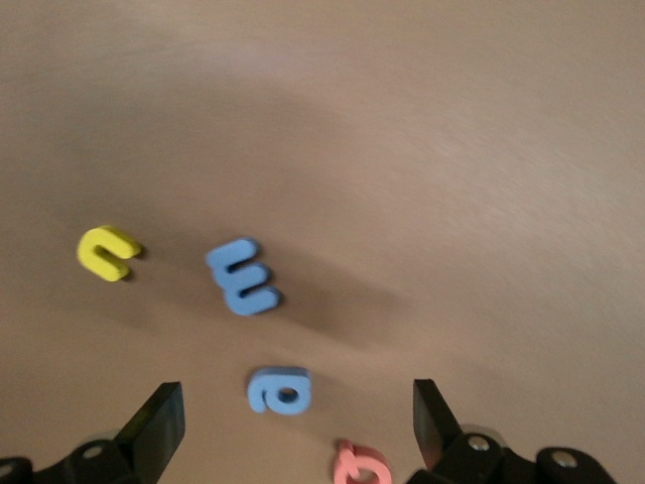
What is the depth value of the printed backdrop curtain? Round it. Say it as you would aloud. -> not in the image
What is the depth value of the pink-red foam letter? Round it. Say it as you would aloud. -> twenty-one centimetres
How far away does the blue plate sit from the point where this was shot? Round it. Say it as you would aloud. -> no blue plate visible
